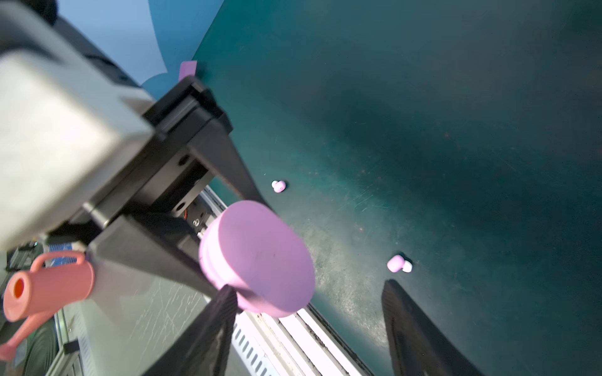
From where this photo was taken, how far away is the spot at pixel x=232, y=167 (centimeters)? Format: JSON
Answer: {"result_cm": 11.1}
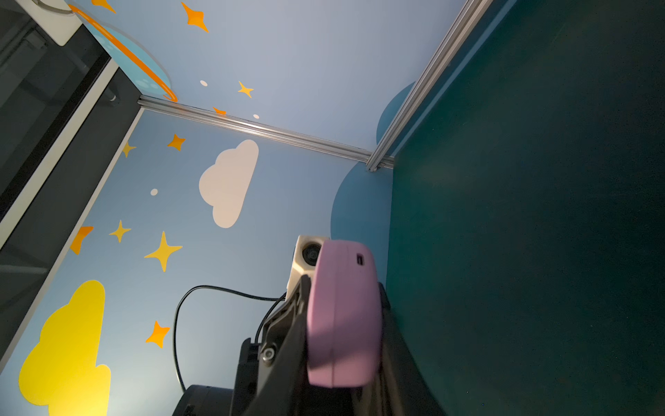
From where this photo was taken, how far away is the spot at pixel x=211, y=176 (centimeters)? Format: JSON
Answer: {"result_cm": 78.5}
